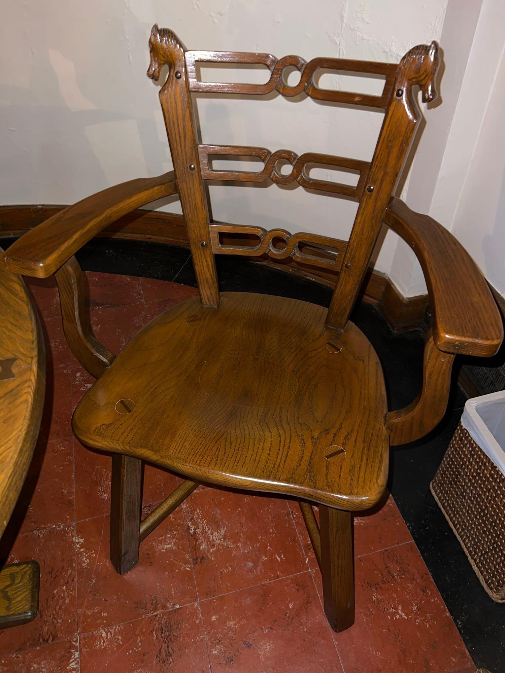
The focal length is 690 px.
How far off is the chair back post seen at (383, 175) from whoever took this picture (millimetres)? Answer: 1177 millimetres
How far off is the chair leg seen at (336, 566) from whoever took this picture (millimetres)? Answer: 1286 millimetres
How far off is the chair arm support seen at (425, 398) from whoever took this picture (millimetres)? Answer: 1094 millimetres
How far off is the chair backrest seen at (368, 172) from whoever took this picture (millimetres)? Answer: 1189 millimetres
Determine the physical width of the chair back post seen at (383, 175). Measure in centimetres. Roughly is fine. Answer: 5 centimetres
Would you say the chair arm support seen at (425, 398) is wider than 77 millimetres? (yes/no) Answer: no
